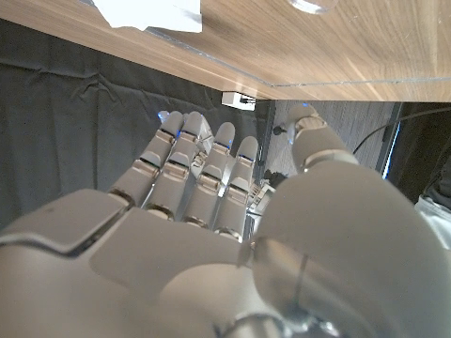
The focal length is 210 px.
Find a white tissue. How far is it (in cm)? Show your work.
Pixel: (170, 14)
Edge pixels: (103, 16), (200, 16)
Size in the image = 200 - 103 = 97 px
Real size ≈ 13.8 cm
Depth = focal length · real size / size in the image = 210 · 13.8 / 97 = 29.9 cm
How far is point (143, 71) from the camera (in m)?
0.642
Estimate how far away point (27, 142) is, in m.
0.509
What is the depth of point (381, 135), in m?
1.527
